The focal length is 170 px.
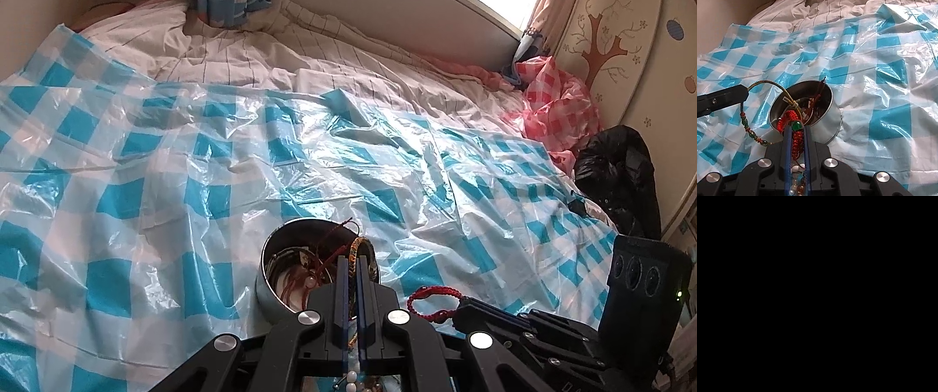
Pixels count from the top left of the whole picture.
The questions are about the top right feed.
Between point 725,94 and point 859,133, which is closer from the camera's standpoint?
point 725,94

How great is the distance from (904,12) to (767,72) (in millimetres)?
430

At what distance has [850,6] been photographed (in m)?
0.617

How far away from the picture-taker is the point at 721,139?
0.294 metres

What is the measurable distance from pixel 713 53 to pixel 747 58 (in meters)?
0.142

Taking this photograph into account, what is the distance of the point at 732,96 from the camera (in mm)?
150

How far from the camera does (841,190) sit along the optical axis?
0.064m

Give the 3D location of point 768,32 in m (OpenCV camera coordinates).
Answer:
(-0.193, -0.261, 0.607)

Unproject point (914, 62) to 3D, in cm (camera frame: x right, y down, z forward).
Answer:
(17.5, -6.0, 25.7)

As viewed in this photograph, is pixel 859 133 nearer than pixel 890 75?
Yes

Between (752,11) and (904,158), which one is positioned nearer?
(904,158)

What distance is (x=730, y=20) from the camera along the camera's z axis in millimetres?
829

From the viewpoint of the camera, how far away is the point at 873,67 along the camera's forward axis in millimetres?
294

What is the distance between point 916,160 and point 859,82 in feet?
0.551

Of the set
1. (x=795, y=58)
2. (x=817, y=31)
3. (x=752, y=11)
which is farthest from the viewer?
(x=752, y=11)

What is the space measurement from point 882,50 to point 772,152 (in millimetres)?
311

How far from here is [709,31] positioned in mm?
730

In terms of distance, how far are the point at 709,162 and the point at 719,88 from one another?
0.235m

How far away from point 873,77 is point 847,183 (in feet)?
0.774

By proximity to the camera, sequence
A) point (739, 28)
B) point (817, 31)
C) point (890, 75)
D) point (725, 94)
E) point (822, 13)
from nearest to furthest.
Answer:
point (725, 94) < point (890, 75) < point (817, 31) < point (739, 28) < point (822, 13)

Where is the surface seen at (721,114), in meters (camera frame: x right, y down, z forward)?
(-0.229, 0.044, 0.353)

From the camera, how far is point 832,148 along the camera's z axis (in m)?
0.211

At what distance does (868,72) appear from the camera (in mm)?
290
